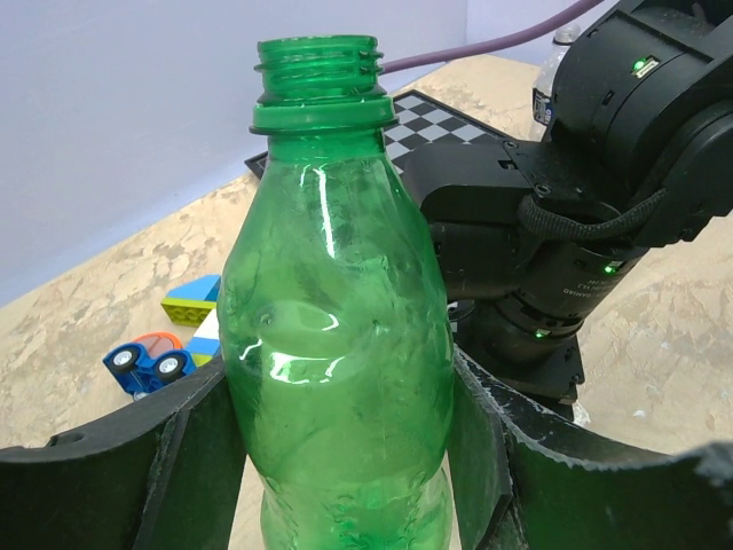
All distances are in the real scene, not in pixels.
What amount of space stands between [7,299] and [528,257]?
643 millimetres

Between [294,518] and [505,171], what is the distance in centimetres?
15.0

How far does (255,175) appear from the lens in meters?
0.644

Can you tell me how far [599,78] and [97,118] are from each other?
58.4cm

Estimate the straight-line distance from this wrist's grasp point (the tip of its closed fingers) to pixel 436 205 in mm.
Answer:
70

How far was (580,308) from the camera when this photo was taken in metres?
0.221

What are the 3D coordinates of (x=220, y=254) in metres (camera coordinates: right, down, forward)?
(-0.191, -0.030, 0.555)

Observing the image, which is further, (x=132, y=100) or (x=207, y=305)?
(x=132, y=100)

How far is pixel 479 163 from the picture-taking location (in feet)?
0.618

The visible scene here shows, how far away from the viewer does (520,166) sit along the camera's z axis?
191 millimetres

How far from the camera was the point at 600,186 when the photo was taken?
185mm

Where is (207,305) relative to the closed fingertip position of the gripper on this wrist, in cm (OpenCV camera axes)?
(-16.0, 0.3, 30.2)

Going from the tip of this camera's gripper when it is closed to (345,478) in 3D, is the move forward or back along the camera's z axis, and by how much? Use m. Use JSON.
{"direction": "back", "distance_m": 0.048}

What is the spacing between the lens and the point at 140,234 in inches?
24.05

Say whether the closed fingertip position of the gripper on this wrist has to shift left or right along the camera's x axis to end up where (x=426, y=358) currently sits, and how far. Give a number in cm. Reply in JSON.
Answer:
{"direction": "right", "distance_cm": 2.0}

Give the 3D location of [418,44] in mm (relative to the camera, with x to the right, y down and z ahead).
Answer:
(85, -446, 843)

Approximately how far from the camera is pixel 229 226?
593mm

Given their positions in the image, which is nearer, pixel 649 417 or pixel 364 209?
pixel 364 209

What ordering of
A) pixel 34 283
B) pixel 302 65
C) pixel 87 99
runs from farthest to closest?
1. pixel 34 283
2. pixel 87 99
3. pixel 302 65

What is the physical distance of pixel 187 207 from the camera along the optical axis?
2.096 feet

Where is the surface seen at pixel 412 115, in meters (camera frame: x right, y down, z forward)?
(0.061, -0.255, 0.695)

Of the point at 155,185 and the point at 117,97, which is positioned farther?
the point at 155,185

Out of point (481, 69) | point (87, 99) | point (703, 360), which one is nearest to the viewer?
point (703, 360)

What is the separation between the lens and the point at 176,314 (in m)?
0.470

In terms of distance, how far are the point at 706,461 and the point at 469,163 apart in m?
0.164

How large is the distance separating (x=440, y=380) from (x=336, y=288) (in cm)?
3.6

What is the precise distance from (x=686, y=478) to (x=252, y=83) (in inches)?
28.55
